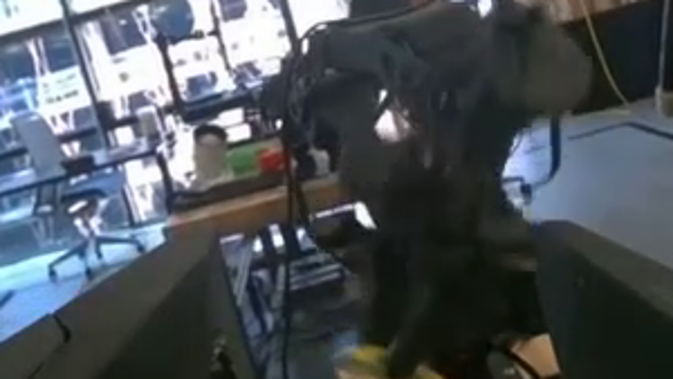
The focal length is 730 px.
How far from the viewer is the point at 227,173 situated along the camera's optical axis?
2.213 m

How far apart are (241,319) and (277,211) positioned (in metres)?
0.364

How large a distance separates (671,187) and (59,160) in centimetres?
351.7

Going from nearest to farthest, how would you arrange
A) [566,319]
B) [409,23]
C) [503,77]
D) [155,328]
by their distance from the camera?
[155,328]
[566,319]
[503,77]
[409,23]

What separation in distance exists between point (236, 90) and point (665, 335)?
4527mm

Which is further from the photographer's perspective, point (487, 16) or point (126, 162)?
point (126, 162)

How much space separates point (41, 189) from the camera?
4589mm

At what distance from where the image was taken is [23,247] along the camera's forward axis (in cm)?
462.7

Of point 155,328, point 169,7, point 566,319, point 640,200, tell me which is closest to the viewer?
point 155,328

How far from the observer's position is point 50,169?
4.583 meters

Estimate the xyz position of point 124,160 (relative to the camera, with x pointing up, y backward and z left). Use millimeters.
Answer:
(188, -4563, 1341)

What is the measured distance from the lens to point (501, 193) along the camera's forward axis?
46.9cm

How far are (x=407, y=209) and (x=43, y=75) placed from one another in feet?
14.879

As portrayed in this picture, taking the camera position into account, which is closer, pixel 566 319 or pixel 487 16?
pixel 566 319

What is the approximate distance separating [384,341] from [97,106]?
438.5cm

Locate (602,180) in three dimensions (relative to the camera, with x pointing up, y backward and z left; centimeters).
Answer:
(5.0, -371.0, -134.3)

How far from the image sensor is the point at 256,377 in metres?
2.138

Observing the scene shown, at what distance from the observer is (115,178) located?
457.2 cm

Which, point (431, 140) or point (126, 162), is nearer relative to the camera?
point (431, 140)

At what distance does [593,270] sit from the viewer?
0.296 ft

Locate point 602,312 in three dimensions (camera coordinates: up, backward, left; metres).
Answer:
(-0.015, -0.088, -0.032)

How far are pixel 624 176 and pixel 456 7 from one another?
135.17 inches

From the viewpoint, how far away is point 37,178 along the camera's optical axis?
4.582 m
